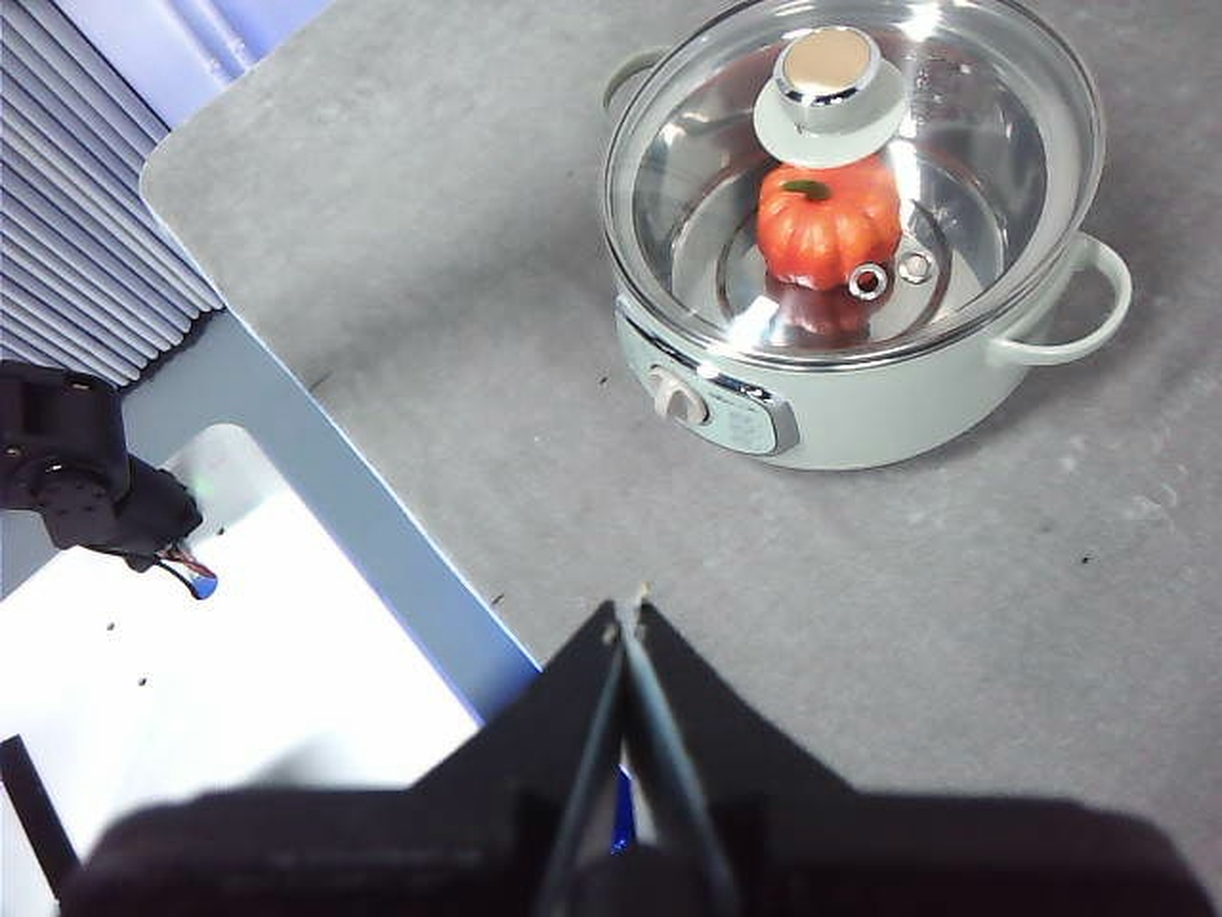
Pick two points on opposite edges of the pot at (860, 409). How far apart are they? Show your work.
True size ≈ 22.4 cm
Opposite edges: (612, 262), (1096, 193)
Size in pixels = √((1096 − 612)² + (262 − 193)²) = 489 px
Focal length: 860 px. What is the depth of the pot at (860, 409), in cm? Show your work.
Depth = focal length × true size ÷ size in pixels = 860 × 22.4 ÷ 489 = 39.4 cm
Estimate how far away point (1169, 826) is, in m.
0.405
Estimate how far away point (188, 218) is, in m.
0.709
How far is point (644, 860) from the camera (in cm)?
8.1
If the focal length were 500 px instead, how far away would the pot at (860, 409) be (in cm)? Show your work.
Depth = focal length × true size ÷ size in pixels = 500 × 22.4 ÷ 489 = 22.9 cm
